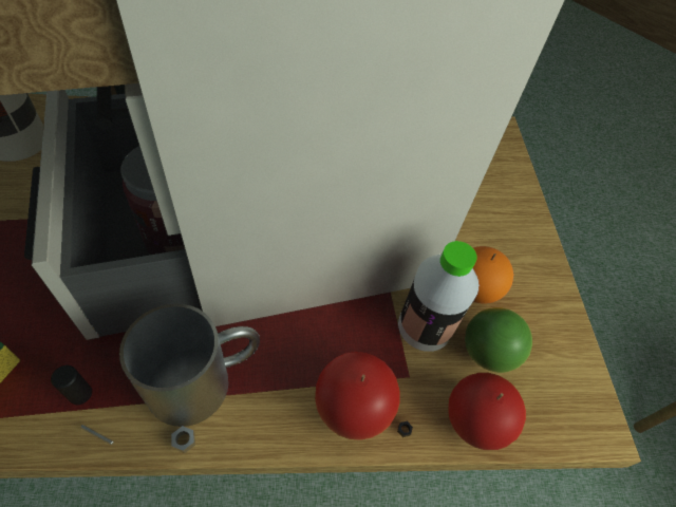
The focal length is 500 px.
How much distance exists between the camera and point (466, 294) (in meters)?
0.459

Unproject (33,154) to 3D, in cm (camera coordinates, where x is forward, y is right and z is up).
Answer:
(65.5, -40.0, 13.0)

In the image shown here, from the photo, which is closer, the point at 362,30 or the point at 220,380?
the point at 362,30

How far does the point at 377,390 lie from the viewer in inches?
17.10

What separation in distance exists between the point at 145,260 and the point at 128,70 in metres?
0.191

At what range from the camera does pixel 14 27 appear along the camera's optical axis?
0.836ft

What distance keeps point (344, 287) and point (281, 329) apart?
0.082 meters

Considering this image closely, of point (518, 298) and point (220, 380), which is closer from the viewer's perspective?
point (220, 380)

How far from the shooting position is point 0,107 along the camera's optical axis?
0.587 m

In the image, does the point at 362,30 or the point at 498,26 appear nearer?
the point at 362,30

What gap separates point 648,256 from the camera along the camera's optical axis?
1.737m

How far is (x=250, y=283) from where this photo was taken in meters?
0.485

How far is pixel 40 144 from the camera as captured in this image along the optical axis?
0.658 m

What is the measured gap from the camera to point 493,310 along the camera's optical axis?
50.8 centimetres

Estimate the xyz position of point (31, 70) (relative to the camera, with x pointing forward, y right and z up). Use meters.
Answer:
(0.274, -0.169, 0.101)

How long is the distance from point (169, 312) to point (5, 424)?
18.8 cm

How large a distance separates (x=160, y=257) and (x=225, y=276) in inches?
2.37
